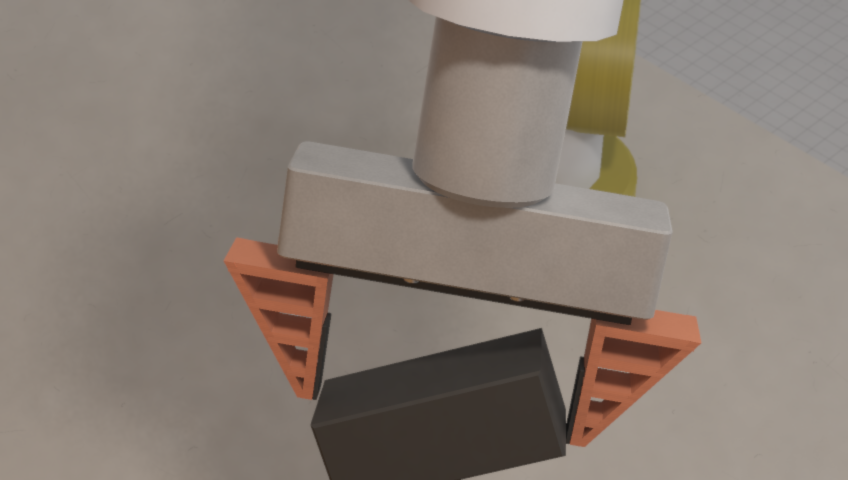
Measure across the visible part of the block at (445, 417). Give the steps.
Actual span ≈ 8.2 cm
Edges: (319, 448), (560, 390)
Span in pixels = √((560 - 319)² + (448 - 390)²) = 248 px
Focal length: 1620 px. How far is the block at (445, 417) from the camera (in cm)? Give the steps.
Depth = focal length · actual span / span in pixels = 1620 · 8.2 / 248 = 53.6 cm
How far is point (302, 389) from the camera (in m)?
0.536
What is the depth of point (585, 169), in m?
0.993
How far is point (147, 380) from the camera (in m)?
0.945
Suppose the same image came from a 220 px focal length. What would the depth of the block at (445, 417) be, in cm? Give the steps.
Depth = focal length · actual span / span in pixels = 220 · 8.2 / 248 = 7.3 cm
